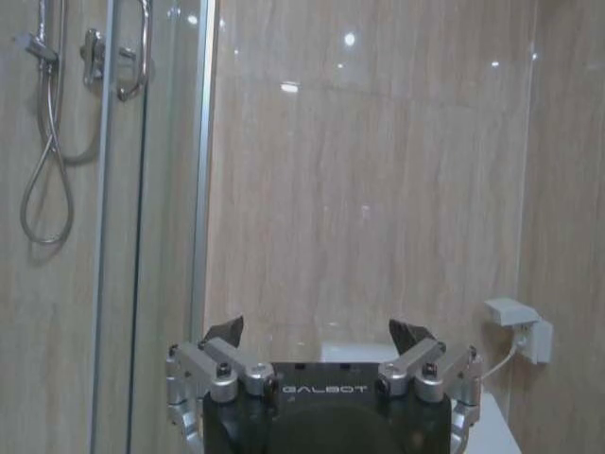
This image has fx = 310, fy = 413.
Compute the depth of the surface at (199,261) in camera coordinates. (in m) 0.883 m.
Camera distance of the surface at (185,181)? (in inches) 32.5 in.
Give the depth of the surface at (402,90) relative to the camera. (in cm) 96.2 cm.
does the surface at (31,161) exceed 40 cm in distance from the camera Yes.
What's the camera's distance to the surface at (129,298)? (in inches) 21.3 in.
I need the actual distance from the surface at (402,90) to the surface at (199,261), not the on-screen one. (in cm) 73.5 cm.
